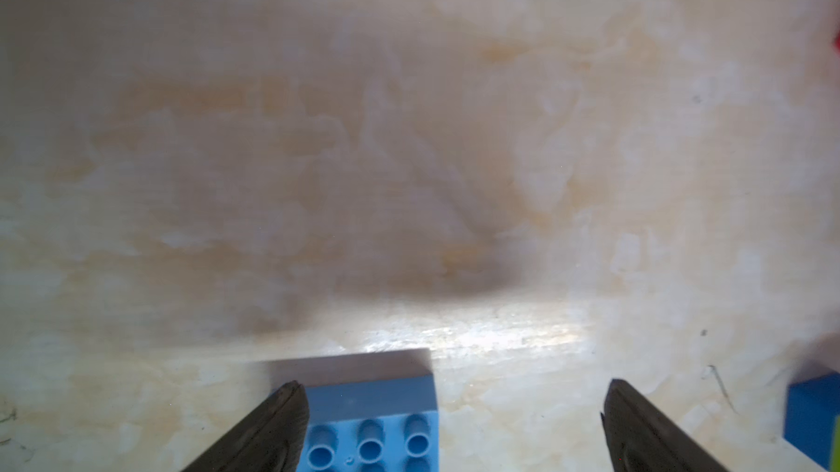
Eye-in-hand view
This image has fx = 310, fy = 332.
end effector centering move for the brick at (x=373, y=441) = left 3 cm, down 3 cm
